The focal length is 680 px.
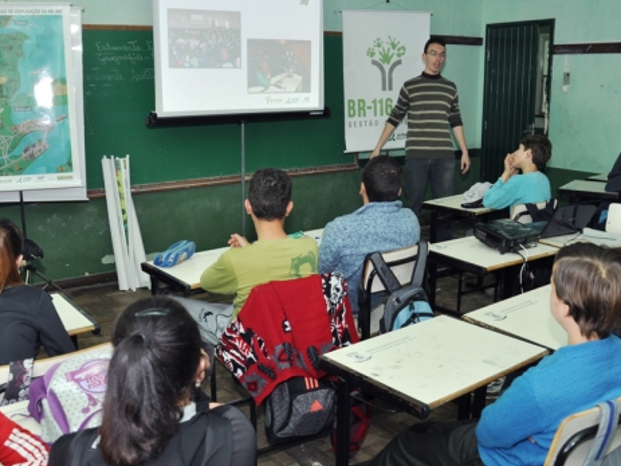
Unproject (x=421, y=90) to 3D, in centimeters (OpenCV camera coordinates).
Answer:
(88, -112, 540)

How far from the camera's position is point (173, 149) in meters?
5.15

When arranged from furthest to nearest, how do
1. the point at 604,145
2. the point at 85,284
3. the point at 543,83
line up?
1. the point at 543,83
2. the point at 604,145
3. the point at 85,284

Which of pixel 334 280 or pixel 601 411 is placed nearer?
pixel 601 411

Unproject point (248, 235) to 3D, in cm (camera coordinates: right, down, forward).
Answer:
(-51, 2, 563)

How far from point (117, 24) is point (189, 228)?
1592 mm

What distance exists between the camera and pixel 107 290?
4883 millimetres

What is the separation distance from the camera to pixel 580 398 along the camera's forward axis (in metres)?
1.52

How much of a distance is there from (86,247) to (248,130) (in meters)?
1.56

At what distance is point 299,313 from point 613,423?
118cm

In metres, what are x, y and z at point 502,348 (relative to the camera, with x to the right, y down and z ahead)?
(0.59, 0.36, 2.10)

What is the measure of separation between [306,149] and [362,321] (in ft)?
10.6

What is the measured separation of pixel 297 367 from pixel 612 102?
4573 millimetres

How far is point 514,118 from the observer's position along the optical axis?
6.66 m

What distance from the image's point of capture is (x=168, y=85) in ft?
15.7

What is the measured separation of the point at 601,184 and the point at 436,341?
12.6ft

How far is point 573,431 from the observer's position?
143 centimetres

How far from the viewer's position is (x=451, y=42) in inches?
262

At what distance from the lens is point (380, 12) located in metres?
5.93

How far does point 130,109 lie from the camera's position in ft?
16.1

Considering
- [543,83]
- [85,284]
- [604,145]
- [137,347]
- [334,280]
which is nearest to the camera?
[137,347]

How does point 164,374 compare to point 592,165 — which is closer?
point 164,374

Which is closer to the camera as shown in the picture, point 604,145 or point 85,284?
point 85,284
